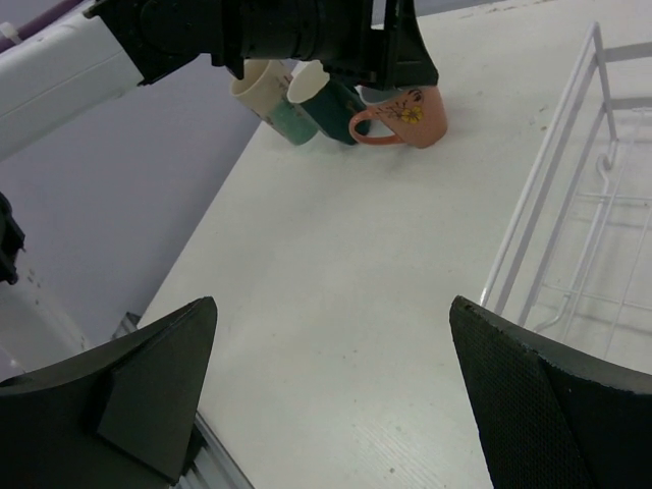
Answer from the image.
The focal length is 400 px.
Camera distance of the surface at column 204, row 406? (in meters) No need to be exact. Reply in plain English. It's about 0.55 metres away.
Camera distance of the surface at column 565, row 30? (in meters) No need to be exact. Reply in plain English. It's about 0.46 metres away.
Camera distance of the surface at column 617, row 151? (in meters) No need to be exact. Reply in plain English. It's about 0.36 metres away.
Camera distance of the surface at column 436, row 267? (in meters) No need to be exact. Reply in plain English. It's about 0.43 metres away.
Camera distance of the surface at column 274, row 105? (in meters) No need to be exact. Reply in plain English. It's about 0.62 metres away.
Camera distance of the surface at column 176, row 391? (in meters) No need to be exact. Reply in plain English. It's about 0.11 metres away.
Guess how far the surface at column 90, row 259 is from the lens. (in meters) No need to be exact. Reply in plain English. 0.72 metres from the camera.
